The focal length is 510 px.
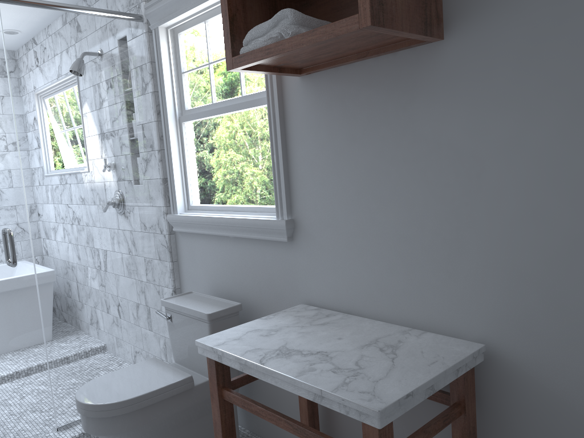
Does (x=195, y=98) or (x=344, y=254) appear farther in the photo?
(x=195, y=98)

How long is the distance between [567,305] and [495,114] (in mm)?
571

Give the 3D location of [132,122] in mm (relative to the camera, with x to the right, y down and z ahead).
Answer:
(-1916, -1151, 6058)

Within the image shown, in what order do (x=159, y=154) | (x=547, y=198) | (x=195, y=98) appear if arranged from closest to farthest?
1. (x=547, y=198)
2. (x=159, y=154)
3. (x=195, y=98)

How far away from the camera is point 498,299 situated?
1.54 metres

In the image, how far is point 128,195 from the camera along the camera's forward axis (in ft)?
18.6

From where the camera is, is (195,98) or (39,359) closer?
(39,359)

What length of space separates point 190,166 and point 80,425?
3363 mm

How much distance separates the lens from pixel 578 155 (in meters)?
1.32

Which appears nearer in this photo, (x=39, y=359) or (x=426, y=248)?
(x=426, y=248)

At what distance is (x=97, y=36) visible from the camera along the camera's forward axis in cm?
644

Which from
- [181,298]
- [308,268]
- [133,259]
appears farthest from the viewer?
[133,259]

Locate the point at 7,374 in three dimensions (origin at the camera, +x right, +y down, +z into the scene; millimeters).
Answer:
(-2600, 1421, 4624)

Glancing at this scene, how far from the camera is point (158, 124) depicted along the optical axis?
2.85 metres

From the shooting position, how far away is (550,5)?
1322mm

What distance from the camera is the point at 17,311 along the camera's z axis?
5173 millimetres

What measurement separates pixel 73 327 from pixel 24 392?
1362mm

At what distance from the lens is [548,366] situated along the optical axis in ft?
4.76

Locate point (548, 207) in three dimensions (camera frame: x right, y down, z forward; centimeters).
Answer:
(71, -3, 139)

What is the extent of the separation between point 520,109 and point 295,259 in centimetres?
111

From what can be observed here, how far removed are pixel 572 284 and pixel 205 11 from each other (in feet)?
6.63

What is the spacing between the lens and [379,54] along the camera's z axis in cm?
170

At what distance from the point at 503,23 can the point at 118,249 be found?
4.88 m
